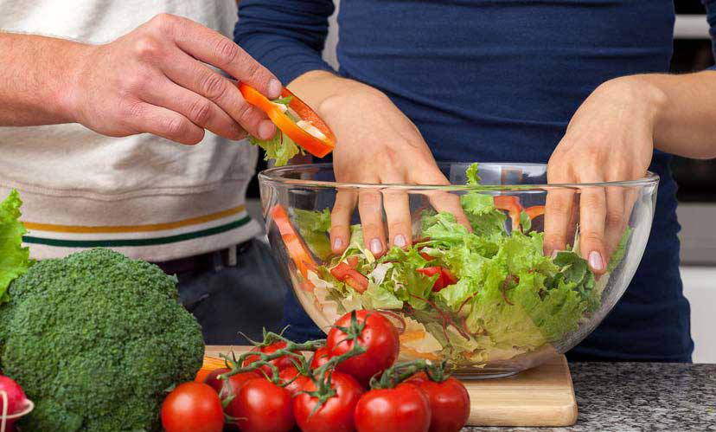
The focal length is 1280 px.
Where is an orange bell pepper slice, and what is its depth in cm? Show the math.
Location: (290, 125)
Endpoints: (239, 83), (333, 148)
Apparent size = √((333 − 239)² + (148 − 83)²) = 114 px
True size ≈ 8.4 cm
Depth = focal length × true size / apparent size = 1280 × 8.4 / 114 = 94.3 cm
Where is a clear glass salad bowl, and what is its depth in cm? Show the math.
Location: (459, 263)
Endpoints: (272, 249), (636, 270)
Apparent size = √((636 − 272)² + (270 − 249)²) = 365 px
True size ≈ 25.6 cm
Depth = focal length × true size / apparent size = 1280 × 25.6 / 365 = 89.8 cm
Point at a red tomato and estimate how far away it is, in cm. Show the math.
Location: (370, 340)
Endpoints: (330, 354), (398, 337)
Apparent size = √((398 − 330)² + (354 − 337)²) = 70 px
True size ≈ 4.5 cm
Depth = focal length × true size / apparent size = 1280 × 4.5 / 70 = 82.3 cm
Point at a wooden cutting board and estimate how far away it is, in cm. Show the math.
Location: (509, 396)
Endpoints: (206, 351), (574, 403)
Apparent size = √((574 − 206)² + (403 − 351)²) = 372 px
True size ≈ 25.9 cm
Depth = focal length × true size / apparent size = 1280 × 25.9 / 372 = 89.1 cm
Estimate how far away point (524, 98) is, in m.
1.124
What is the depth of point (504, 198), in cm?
89.2
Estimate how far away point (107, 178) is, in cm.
121.7
